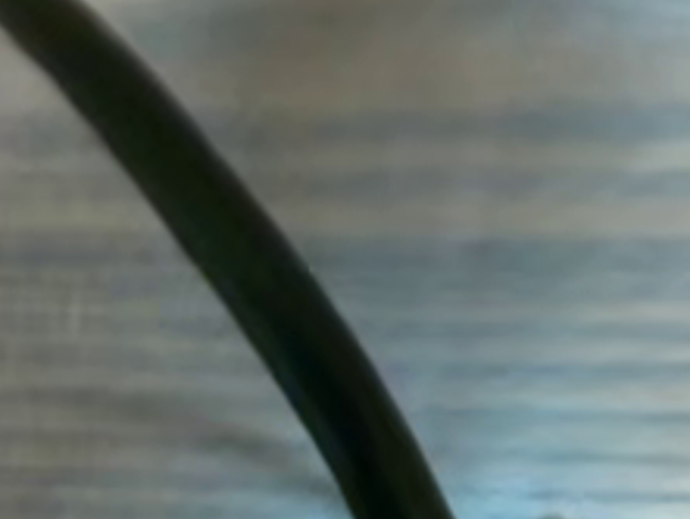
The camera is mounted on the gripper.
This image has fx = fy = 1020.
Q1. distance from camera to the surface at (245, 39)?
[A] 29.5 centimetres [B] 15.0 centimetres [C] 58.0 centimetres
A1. B

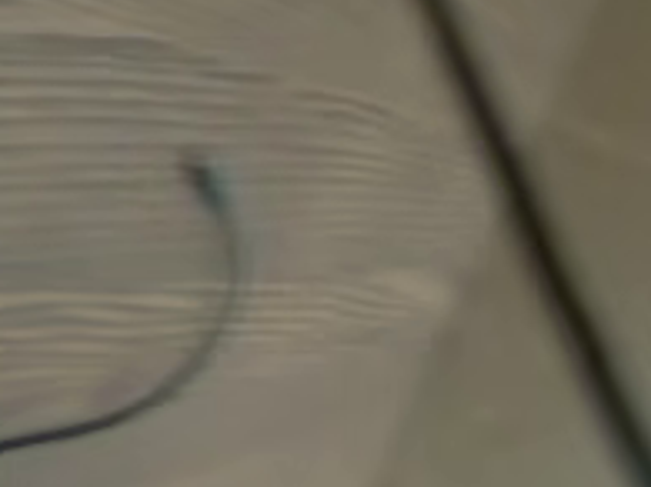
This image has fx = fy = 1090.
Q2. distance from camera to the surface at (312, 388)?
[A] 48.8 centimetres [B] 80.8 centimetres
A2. B

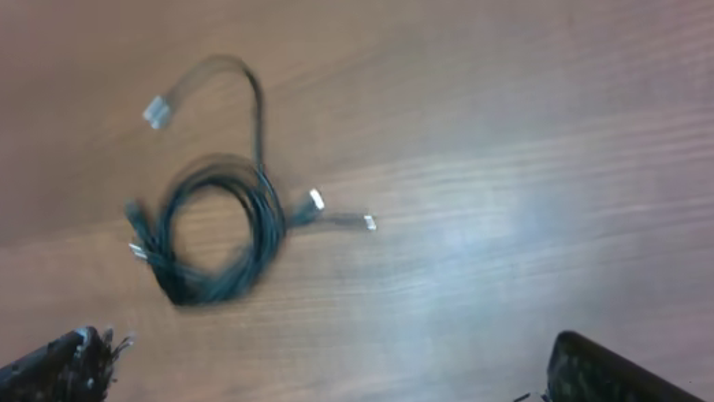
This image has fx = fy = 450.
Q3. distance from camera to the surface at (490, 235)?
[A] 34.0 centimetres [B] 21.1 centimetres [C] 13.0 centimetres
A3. A

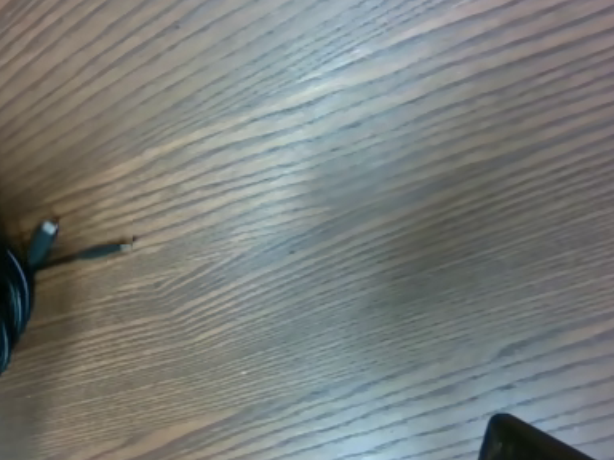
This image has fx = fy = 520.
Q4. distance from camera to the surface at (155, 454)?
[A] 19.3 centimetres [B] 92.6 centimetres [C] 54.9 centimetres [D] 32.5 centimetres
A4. D

